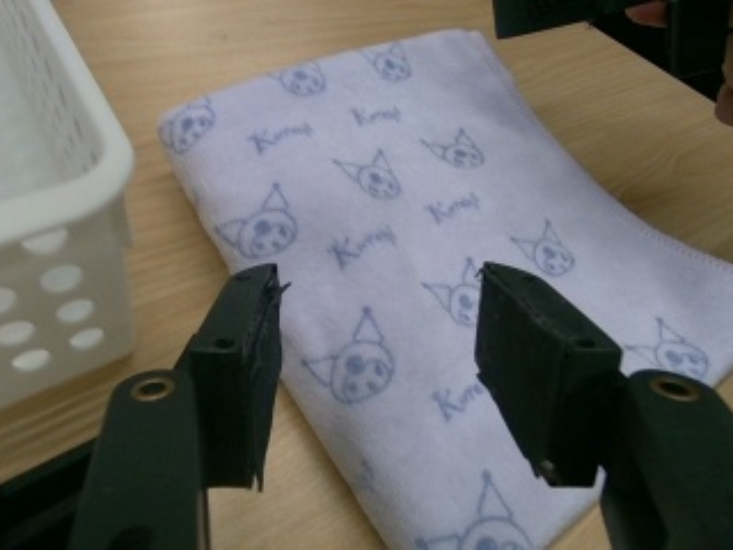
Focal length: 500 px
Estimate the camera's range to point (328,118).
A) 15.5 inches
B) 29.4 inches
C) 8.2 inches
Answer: C) 8.2 inches
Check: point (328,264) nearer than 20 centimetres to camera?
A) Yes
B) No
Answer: A) Yes
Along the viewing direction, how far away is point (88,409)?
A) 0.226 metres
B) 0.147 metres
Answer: B) 0.147 metres
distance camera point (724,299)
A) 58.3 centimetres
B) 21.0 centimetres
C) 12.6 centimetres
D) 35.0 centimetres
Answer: B) 21.0 centimetres
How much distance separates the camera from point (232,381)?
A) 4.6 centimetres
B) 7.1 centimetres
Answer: B) 7.1 centimetres
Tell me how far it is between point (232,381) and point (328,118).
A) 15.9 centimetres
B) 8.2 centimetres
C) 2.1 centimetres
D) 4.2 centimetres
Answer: A) 15.9 centimetres
